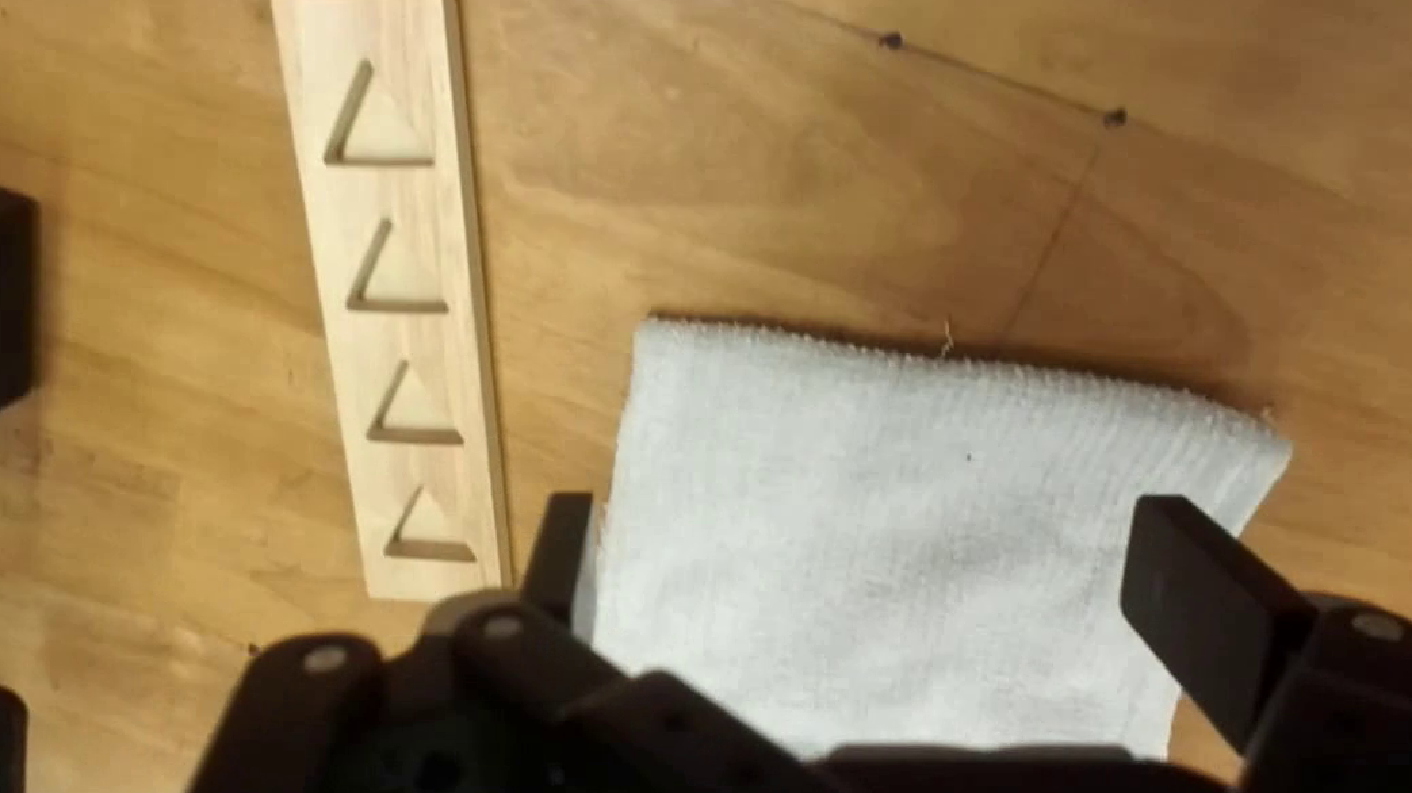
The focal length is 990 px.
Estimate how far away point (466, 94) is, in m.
0.310
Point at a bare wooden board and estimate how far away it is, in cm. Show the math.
Position in the image: (397, 338)
Edges: (320, 302), (481, 277)
Apparent size = sqrt((481 - 320)**2 + (302 - 277)**2) = 163 px
Real size ~ 5.7 cm
Distance = focal length * real size / apparent size = 990 * 5.7 / 163 = 34.6 cm
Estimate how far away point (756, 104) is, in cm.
29.8
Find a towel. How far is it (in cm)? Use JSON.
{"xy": [890, 533], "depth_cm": 33.7}
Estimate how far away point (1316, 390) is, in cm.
30.9
